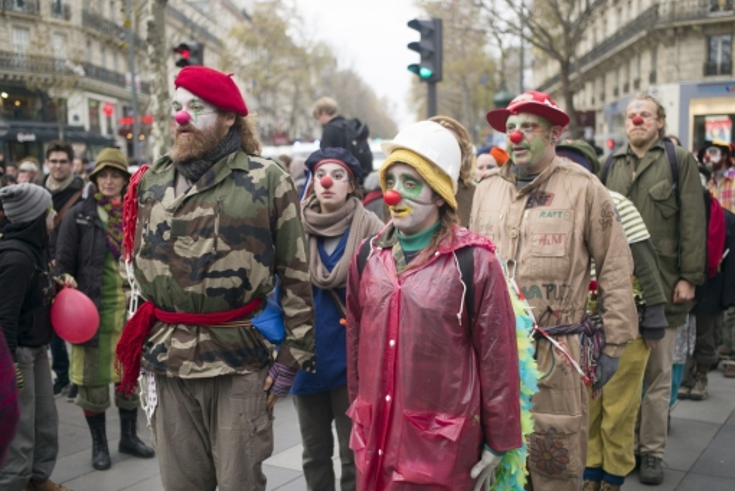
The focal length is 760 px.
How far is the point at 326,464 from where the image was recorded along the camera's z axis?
4.06 metres

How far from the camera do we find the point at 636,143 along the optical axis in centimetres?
474

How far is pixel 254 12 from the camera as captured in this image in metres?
58.1

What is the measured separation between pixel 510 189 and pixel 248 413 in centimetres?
161

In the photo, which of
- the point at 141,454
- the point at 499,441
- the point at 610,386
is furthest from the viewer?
the point at 141,454

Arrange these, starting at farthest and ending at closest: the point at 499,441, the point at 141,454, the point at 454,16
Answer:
the point at 454,16 → the point at 141,454 → the point at 499,441

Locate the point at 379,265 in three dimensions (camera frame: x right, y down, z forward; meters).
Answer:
(0.04, 0.07, 2.78)

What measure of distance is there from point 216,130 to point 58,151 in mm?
4196

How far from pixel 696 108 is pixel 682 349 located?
1344 inches

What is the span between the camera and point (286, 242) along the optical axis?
3.28m

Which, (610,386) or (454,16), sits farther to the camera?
(454,16)

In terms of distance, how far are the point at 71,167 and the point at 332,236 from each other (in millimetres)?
4003

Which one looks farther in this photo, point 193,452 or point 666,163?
point 666,163

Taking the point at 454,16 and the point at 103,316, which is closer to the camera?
the point at 103,316

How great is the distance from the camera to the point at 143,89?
43.4m

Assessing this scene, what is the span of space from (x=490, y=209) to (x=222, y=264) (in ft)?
4.38

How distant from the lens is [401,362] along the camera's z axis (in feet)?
8.57

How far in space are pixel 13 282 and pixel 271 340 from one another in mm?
1957

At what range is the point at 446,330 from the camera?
2592 mm

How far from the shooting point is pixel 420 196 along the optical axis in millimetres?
2689

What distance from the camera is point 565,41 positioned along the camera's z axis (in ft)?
80.7

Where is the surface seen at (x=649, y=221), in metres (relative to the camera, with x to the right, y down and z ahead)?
(1.76, -0.15, 4.73)

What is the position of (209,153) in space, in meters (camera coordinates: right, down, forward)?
(-0.67, -0.39, 3.25)
